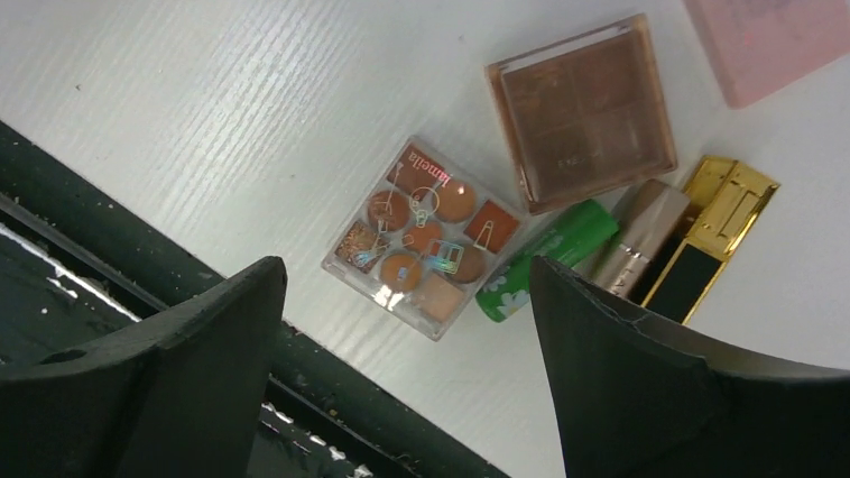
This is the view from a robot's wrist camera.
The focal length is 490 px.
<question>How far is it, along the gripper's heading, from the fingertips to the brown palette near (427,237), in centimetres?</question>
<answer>The brown palette near (427,237) is 4.6 cm ahead.</answer>
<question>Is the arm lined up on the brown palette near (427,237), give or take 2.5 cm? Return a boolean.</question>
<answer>False</answer>
